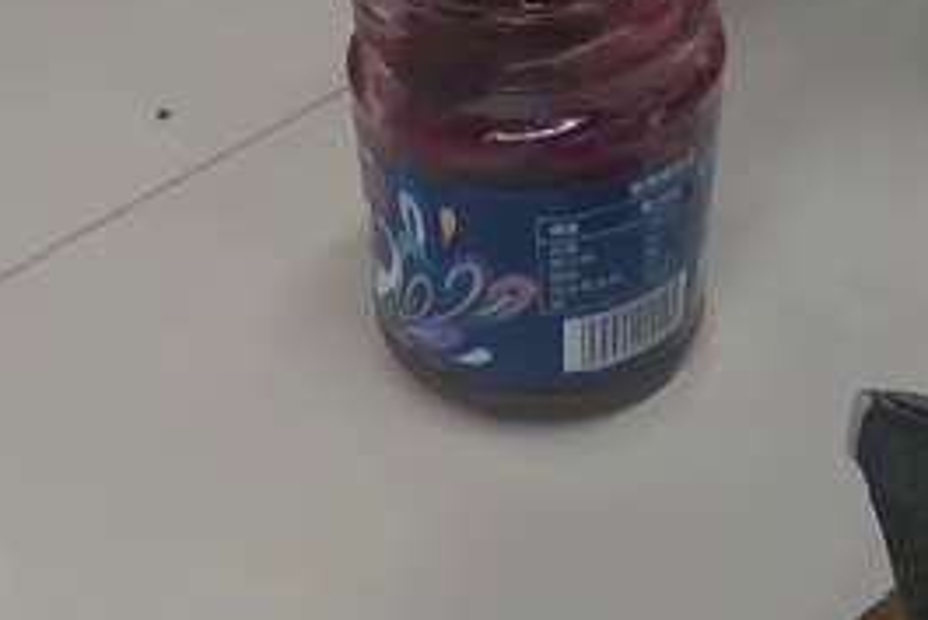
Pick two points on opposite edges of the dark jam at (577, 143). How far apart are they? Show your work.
Physical span: about 5.6 cm
Endpoints: (358, 134), (712, 149)
Apparent span = sqrt((712 - 358)^2 + (149 - 134)^2) = 354 px
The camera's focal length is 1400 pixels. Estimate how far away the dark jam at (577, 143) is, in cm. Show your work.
Distance = focal length * physical span / apparent span = 1400 * 5.6 / 354 = 22.1 cm
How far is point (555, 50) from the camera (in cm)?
20.1
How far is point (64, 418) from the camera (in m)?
0.265
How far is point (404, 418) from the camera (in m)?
0.253
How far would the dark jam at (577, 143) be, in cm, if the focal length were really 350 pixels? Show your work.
Distance = focal length * physical span / apparent span = 350 * 5.6 / 354 = 5.5 cm
